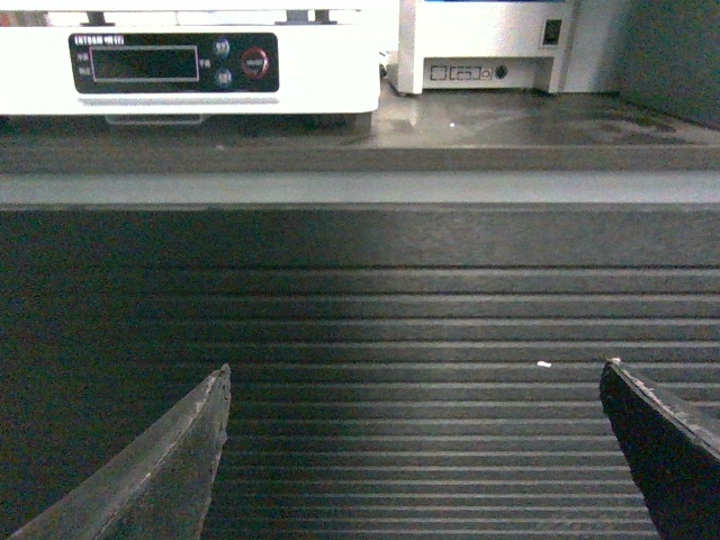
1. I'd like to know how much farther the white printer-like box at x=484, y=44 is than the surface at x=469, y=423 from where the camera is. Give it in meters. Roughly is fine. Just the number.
0.08
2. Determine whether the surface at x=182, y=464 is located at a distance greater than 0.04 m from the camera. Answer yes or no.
yes
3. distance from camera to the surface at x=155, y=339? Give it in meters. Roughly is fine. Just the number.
0.36
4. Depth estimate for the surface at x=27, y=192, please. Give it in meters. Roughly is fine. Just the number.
0.30
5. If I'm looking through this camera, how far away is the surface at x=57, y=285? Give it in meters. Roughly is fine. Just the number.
0.33
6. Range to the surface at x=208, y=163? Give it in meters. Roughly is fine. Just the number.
0.29
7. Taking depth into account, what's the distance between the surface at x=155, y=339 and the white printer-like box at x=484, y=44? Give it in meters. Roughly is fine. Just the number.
0.41
